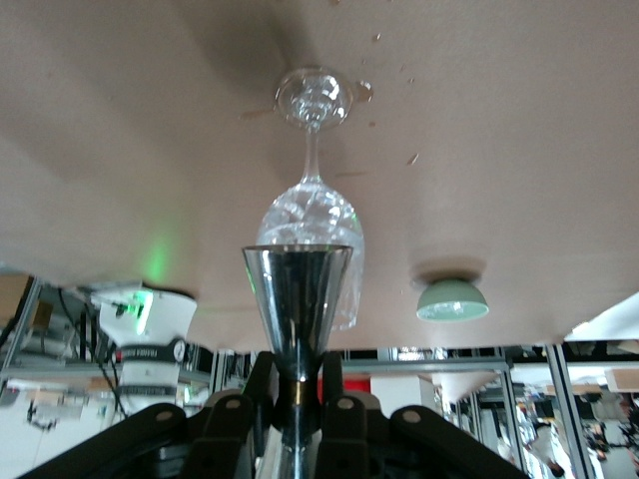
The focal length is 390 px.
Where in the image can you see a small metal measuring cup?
[299,299]

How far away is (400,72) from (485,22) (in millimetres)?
68

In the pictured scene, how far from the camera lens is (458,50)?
291 mm

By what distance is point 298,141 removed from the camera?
1.271 ft

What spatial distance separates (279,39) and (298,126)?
9.0cm

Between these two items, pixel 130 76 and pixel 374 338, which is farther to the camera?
pixel 374 338

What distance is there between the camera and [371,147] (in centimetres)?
39.4

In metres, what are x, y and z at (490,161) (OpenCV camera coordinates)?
(0.179, -0.088, 0.412)

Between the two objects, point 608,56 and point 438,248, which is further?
point 438,248

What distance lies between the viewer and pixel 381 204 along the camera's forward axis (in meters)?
0.493

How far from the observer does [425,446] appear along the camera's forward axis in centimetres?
9.8

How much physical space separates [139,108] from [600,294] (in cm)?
92.1

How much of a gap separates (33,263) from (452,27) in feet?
2.523

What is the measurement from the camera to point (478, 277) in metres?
0.731

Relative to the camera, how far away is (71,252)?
0.644 m

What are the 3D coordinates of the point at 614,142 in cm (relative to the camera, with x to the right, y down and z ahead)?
(29.0, -10.1, 38.1)

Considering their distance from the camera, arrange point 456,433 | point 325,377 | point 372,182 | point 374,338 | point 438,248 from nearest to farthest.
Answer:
point 456,433, point 325,377, point 372,182, point 438,248, point 374,338

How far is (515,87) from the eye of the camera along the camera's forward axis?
321mm
